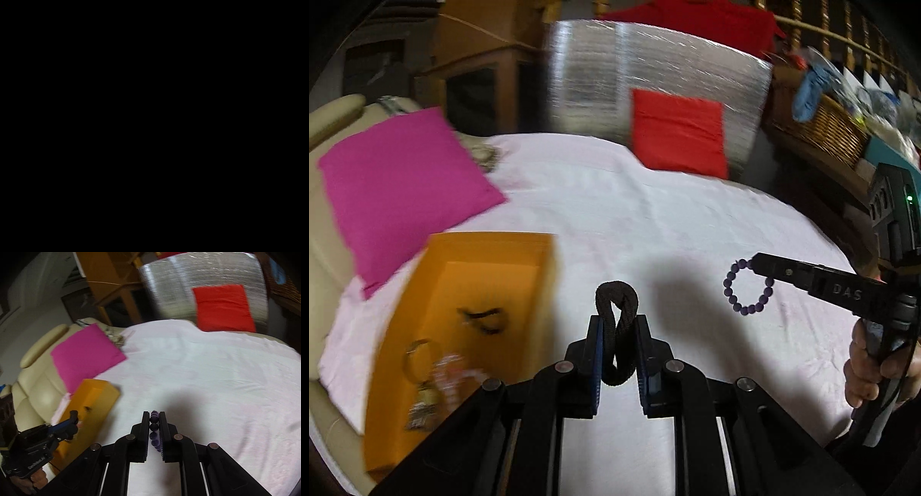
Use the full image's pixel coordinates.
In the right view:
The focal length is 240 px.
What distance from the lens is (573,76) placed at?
76.7 centimetres

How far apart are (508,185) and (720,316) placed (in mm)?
571

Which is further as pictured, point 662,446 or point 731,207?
point 731,207

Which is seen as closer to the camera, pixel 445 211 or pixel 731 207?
pixel 445 211

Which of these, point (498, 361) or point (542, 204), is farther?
point (542, 204)

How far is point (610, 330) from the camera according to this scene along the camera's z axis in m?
0.112

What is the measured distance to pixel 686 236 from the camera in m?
0.419

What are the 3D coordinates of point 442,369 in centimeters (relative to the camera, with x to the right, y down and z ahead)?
(-19.9, 12.6, 19.8)

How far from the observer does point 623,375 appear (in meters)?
0.110

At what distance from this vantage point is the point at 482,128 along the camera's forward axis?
0.732 m

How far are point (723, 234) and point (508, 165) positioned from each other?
0.563 metres

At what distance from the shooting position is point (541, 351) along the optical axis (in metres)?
0.230

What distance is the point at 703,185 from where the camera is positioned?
639 mm

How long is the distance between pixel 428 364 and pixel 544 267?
0.656 ft

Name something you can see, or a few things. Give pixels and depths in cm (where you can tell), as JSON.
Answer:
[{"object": "white cloth", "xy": [653, 213], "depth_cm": 47.0}, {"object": "wicker basket", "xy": [826, 126]}, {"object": "bracelet", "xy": [748, 285]}, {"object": "twisted dark brown fabric band", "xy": [616, 301]}, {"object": "metallic trinket", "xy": [421, 413]}, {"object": "magenta cushion", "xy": [405, 183]}]

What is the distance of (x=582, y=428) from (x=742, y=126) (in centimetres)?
122.0

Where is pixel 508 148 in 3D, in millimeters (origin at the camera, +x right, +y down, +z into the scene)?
(-298, -324, 567)

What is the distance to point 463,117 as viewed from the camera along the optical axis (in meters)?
0.686
